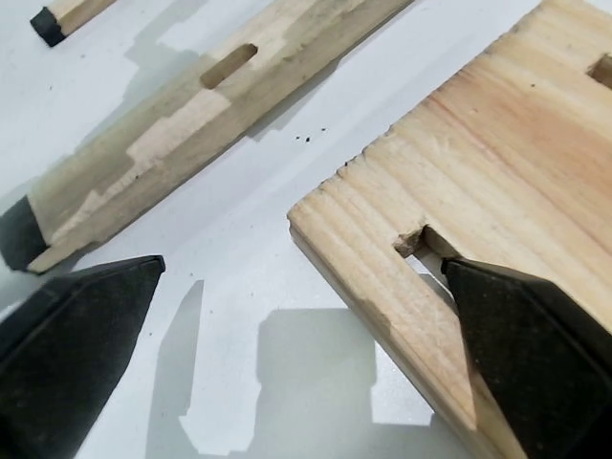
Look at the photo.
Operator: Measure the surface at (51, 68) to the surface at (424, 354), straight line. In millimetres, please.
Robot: 267mm
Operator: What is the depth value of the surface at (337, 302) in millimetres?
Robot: 111mm
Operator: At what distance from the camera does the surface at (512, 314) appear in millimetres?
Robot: 66mm
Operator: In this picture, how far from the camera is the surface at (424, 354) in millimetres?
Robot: 84mm
